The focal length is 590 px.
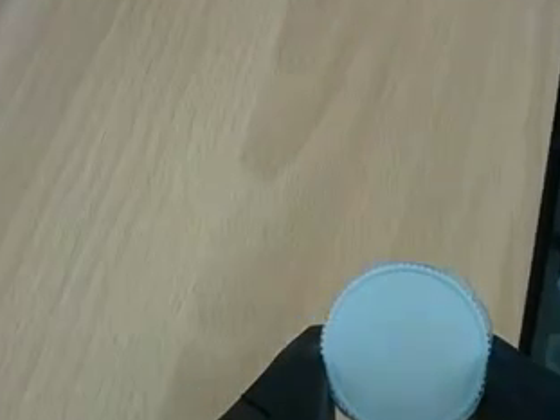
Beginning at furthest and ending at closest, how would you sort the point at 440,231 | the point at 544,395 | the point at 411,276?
1. the point at 440,231
2. the point at 411,276
3. the point at 544,395

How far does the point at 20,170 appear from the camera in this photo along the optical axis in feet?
0.652

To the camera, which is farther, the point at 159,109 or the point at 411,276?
the point at 159,109

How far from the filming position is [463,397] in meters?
0.086

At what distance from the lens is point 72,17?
217mm

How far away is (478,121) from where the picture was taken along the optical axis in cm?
20.9

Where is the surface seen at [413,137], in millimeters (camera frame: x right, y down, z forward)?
(48, -26, 206)

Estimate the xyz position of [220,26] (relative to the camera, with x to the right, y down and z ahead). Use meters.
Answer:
(-0.020, -0.065, 0.218)

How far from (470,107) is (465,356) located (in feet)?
0.471

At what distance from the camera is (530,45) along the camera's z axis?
219 millimetres

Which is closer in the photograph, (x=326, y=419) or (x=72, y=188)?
(x=326, y=419)

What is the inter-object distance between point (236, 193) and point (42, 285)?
6.6 cm

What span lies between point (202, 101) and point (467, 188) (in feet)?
0.317

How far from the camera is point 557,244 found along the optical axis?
23.1 cm

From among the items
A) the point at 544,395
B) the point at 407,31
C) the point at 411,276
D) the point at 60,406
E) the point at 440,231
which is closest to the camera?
the point at 544,395

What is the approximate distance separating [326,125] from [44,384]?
0.401 feet

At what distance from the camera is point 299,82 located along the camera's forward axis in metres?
0.212

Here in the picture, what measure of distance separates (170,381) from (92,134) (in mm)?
85

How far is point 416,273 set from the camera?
0.093m

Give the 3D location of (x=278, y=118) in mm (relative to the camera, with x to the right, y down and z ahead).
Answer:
(0, -31, 207)

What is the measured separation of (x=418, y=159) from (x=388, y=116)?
0.76 inches

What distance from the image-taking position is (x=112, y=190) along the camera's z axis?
0.648 ft

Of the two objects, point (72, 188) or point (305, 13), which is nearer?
point (72, 188)
